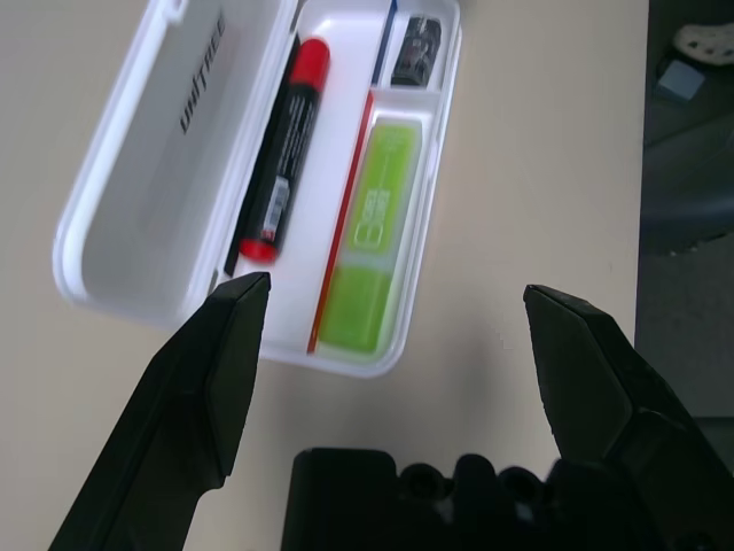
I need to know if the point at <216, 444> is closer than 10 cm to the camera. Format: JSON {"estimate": true}
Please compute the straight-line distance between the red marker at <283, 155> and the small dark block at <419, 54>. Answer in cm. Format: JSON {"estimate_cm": 8.6}
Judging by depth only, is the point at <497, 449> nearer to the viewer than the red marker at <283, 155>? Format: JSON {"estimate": true}
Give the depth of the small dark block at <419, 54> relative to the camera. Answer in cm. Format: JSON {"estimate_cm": 22.7}
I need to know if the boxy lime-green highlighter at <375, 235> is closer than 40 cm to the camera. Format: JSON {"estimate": true}
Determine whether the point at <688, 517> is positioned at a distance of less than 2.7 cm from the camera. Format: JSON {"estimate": false}
